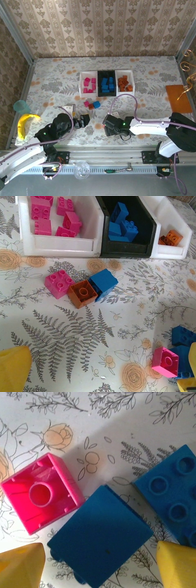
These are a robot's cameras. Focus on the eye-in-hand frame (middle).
1. Let me know the depth of the spot at pixel <93, 246>. No need to be exact.
10 inches
2. Let me know the depth of the trays located at <60, 245>. No need to be exact.
10 inches
3. Let me know the depth of the spot at pixel <77, 263>. No need to be exact.
11 inches
4. Let me know the depth of the spot at pixel <189, 247>. No need to be exact.
19 inches
